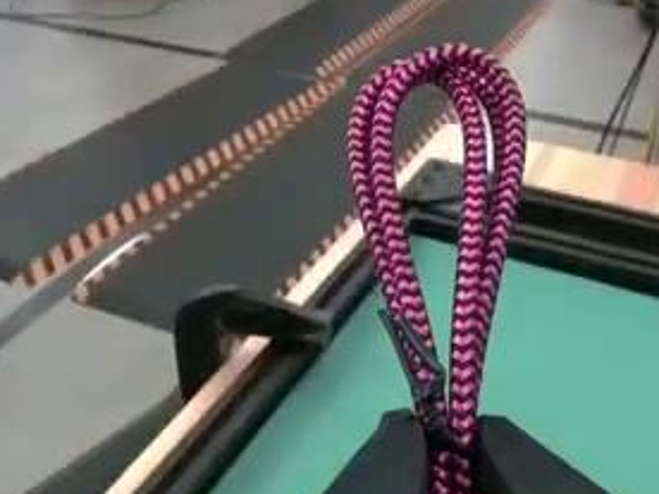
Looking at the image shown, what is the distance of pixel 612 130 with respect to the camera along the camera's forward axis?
2500 millimetres

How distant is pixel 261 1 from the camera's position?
3533 mm

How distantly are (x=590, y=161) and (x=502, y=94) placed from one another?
0.491 meters

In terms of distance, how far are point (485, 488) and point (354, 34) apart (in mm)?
3222

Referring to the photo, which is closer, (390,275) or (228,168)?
(390,275)

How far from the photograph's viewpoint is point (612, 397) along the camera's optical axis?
0.370 metres

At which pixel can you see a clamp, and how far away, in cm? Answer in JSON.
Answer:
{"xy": [244, 318], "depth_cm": 39.2}

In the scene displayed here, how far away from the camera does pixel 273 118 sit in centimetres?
255.0

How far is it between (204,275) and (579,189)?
142.7 centimetres

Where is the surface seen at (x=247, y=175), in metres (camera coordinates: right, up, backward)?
(-0.232, 0.201, -2.260)

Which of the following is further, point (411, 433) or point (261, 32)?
point (261, 32)

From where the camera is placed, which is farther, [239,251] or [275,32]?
[275,32]

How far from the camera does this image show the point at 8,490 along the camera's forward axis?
4.539 feet

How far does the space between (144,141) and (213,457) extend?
2.214 metres

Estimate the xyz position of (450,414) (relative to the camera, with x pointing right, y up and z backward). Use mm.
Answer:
(15, -21, -97)

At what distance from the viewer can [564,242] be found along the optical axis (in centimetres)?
46.5

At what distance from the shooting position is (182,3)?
351.5cm

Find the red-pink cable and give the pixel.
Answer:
[440, 211]

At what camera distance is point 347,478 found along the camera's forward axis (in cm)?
8.2
